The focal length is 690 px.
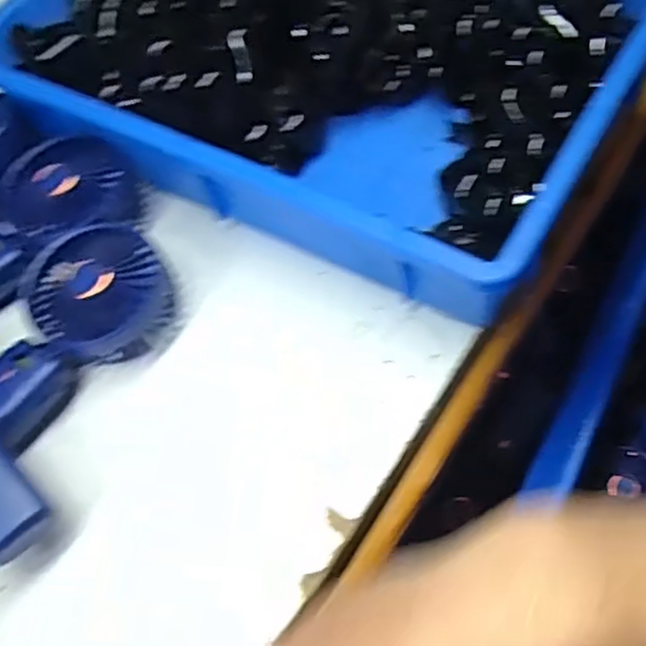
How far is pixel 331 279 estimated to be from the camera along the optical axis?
0.478 metres

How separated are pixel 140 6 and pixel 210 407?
1.001ft

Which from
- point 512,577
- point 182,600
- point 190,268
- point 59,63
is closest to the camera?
point 512,577

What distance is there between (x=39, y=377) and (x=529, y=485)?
1.229 feet

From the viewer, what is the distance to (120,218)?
1.607 ft

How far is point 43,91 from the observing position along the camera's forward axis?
1.712 feet

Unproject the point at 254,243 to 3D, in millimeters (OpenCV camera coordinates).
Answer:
(-45, -53, 505)

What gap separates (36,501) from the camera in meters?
0.386

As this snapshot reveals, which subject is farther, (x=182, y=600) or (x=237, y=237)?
(x=237, y=237)

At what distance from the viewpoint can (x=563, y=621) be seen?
0.177m

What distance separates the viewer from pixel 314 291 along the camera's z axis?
0.478 meters

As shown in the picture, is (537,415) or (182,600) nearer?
(182,600)

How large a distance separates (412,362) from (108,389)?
18.9cm

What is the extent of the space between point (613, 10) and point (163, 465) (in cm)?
42.4

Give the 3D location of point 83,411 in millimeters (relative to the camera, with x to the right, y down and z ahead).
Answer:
(-144, 56, 447)

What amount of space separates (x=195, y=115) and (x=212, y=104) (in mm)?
15

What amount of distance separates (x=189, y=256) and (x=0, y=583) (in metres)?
0.232

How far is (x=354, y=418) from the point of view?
1.408ft

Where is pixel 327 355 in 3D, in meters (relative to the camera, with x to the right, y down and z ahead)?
(0.005, 0.023, 0.449)

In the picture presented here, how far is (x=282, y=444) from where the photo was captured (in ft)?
1.437

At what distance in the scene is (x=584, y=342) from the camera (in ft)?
2.055

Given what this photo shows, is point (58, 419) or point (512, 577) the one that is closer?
point (512, 577)

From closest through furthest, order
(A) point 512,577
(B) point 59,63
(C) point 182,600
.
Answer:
(A) point 512,577 < (C) point 182,600 < (B) point 59,63
